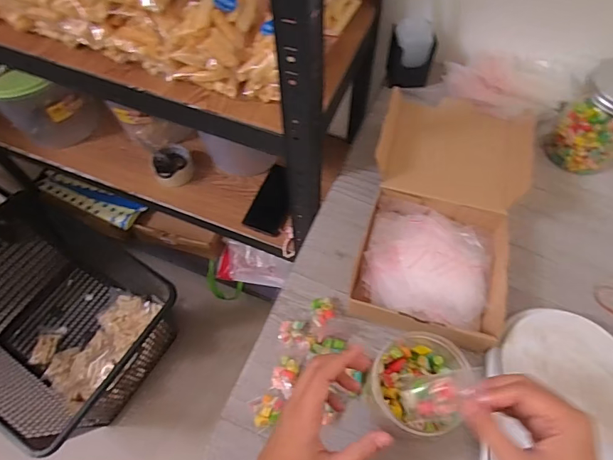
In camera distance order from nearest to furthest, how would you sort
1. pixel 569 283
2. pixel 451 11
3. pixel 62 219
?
pixel 569 283 → pixel 451 11 → pixel 62 219

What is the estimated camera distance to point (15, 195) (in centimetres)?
129.1

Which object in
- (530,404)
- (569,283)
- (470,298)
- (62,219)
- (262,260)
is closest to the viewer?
(530,404)

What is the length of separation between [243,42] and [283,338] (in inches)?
14.60

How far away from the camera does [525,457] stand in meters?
0.296

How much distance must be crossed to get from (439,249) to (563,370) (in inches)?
7.03

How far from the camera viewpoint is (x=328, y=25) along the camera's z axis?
1.994ft

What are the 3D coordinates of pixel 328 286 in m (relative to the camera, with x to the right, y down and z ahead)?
(0.028, 0.073, 0.555)

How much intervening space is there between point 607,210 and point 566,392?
286mm

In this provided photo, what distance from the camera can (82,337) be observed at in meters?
1.367

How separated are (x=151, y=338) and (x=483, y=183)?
909mm

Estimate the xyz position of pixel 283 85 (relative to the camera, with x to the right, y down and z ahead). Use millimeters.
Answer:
(-25, -157, 467)

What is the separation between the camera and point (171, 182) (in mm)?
962

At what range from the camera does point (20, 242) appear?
132.7cm

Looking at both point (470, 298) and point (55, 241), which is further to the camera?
point (55, 241)

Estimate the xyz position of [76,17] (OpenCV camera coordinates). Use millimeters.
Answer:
(-315, -291, 583)

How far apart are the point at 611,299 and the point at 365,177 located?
348 millimetres

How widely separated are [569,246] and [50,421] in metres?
1.199

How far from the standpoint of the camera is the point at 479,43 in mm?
690

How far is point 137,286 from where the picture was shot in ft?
4.231

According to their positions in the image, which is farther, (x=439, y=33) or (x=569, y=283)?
(x=439, y=33)

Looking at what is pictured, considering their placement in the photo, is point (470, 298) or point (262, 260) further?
point (262, 260)

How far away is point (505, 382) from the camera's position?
1.073 ft
